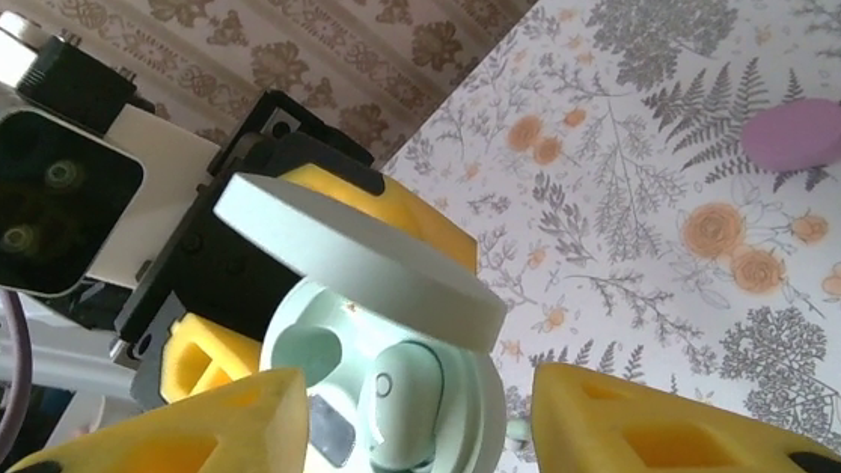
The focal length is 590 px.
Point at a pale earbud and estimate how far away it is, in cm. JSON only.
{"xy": [400, 401], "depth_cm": 10.1}
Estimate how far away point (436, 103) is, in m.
0.792
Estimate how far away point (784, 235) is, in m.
0.365
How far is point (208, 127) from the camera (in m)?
0.717
